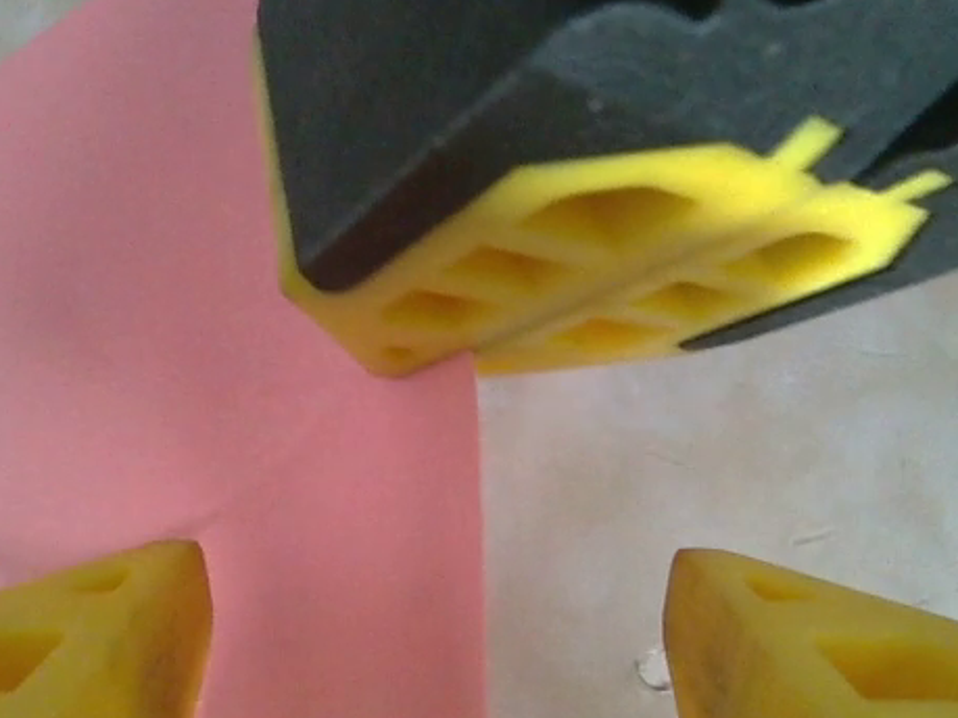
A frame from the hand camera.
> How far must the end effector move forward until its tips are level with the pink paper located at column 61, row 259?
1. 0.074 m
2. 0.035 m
1
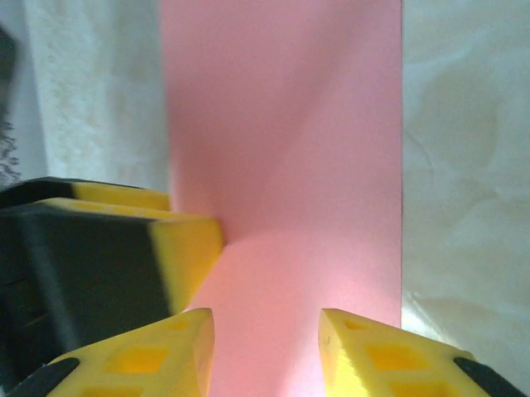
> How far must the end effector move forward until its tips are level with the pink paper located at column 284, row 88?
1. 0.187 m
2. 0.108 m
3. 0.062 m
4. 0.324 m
3
